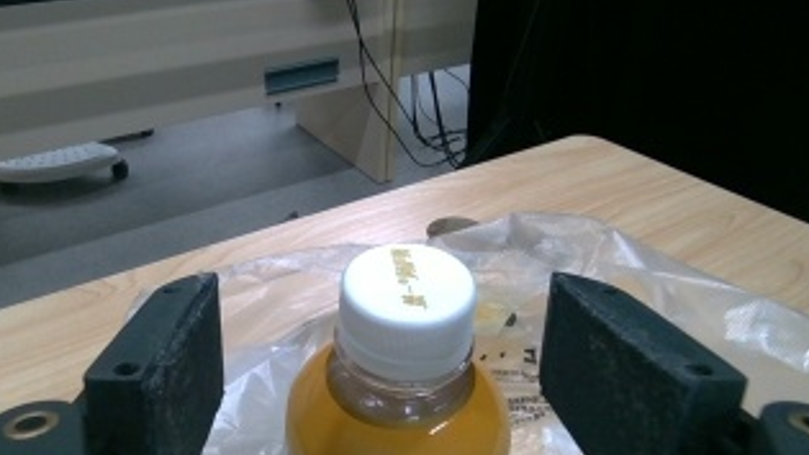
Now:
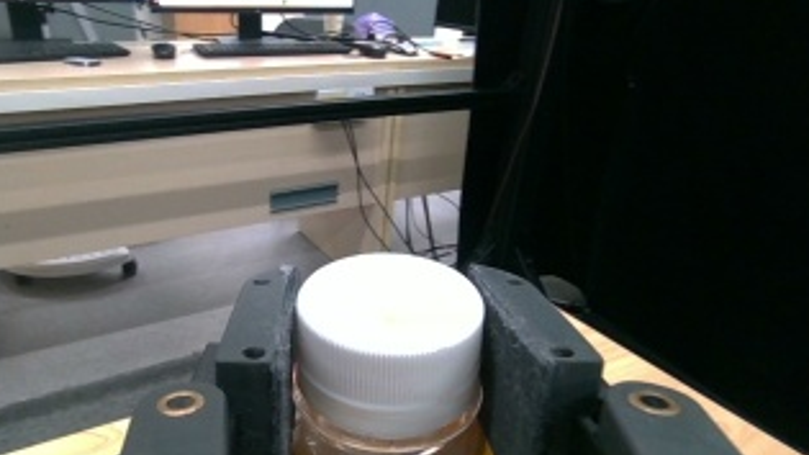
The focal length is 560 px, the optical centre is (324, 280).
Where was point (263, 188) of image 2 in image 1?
[256, 67]
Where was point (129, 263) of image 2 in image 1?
[119, 165]
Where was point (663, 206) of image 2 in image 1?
[701, 61]
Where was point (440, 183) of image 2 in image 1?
[448, 57]
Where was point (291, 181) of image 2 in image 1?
[286, 57]
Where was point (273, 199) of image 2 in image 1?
[268, 79]
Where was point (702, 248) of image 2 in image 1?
[743, 104]
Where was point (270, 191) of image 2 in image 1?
[264, 70]
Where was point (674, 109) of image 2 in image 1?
out of view
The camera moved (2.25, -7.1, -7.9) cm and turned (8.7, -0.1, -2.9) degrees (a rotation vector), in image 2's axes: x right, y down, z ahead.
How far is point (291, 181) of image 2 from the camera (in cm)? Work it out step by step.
In image 1: (286, 57)
Lens distortion: small
Without the rotation = (286, 57) rotated by (-8.7, 0.1, 2.9) degrees = (297, 149)
Disparity in y = 149 - 181 = -32 px
Pixels from centre = 149 - 280 = -131 px
Depth = (focal length * move down - pixels from centre * move ahead) / disparity = (560 * (-7.1) - (-131) * (-7.9)) / (-32) = (-3976 - 1034.9) / (-32) = -5010.9 / (-32) = 156.6 cm
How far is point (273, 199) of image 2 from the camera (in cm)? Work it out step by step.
In image 1: (268, 79)
Lens distortion: small
Without the rotation = (268, 79) rotated by (-8.7, 0.1, 2.9) degrees = (279, 168)
Disparity in y = 168 - 199 = -31 px
Pixels from centre = 168 - 280 = -112 px
Depth = (focal length * move down - pixels from centre * move ahead) / disparity = (560 * (-7.1) - (-112) * (-7.9)) / (-31) = (-3976 - 884.8) / (-31) = -4860.8 / (-31) = 156.8 cm
